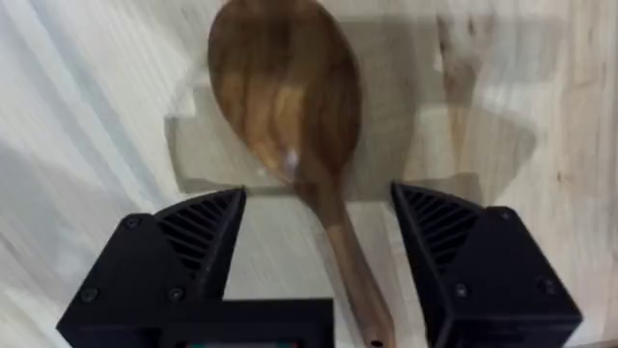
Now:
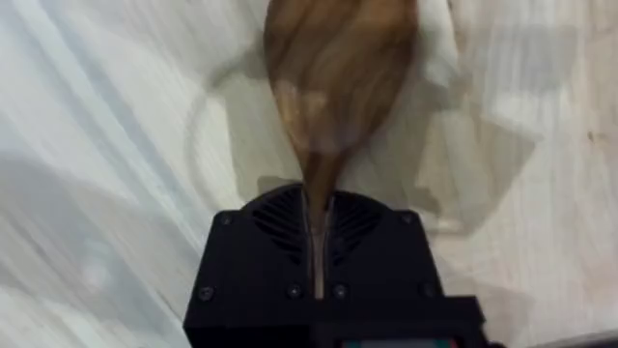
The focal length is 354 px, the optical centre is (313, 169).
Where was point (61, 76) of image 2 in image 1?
[46, 78]
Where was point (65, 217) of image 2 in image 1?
[41, 215]
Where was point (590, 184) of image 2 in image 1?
[554, 220]
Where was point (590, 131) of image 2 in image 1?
[559, 174]
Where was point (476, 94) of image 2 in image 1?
[458, 131]
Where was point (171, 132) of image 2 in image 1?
[157, 142]
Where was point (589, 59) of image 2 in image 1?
[564, 108]
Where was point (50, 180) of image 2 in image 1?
[28, 178]
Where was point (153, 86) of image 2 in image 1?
[142, 96]
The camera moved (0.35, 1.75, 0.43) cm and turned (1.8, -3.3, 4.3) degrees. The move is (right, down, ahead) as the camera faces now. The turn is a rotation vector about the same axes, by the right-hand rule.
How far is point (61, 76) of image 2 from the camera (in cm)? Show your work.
In image 1: (46, 78)
Lens distortion: small
Corrected for the turn = (46, 78) rotated by (-1.8, 3.3, -4.3) degrees = (73, 112)
Disparity in y = 112 - 76 = 36 px
Pixels from centre = 112 - 169 = -57 px
Depth = (focal length * move down - pixels from centre * move ahead) / disparity = (354 * 1.75 - (-57) * 0.43) / 36 = (619.5 - (-24.51)) / 36 = 644.01 / 36 = 17.9 cm
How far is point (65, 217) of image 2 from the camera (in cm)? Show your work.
In image 1: (41, 215)
Lens distortion: small
Corrected for the turn = (41, 215) rotated by (-1.8, 3.3, -4.3) degrees = (75, 243)
Disparity in y = 243 - 217 = 26 px
Pixels from centre = 243 - 169 = 74 px
Depth = (focal length * move down - pixels from centre * move ahead) / disparity = (354 * 1.75 - 74 * 0.43) / 26 = (619.5 - 31.82) / 26 = 587.68 / 26 = 22.6 cm
